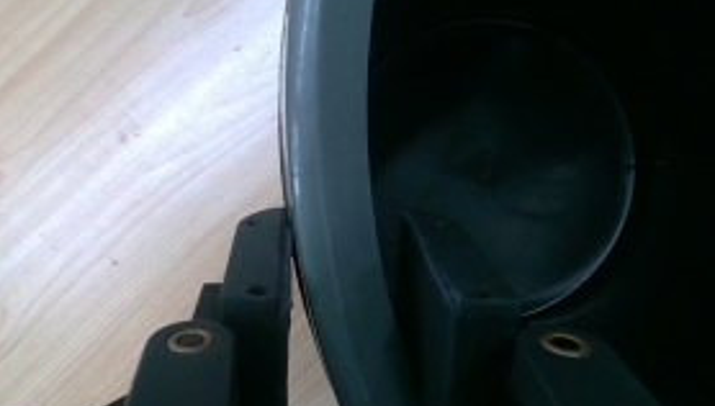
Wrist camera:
How far are the spot at pixel (50,389) and the spot at pixel (137,263) from each other (cm)? Just the number.
Answer:
10.3
Depth estimate for the spot at pixel (78,237), please. (Unit: cm) Just the number.
Answer:
33.9
Depth reading at the spot at pixel (137,263) (cm)? Just the number.
Answer:
34.5
In this picture, how far from the camera is the spot at pixel (129,283) (cm)? Just the number.
Answer:
34.4
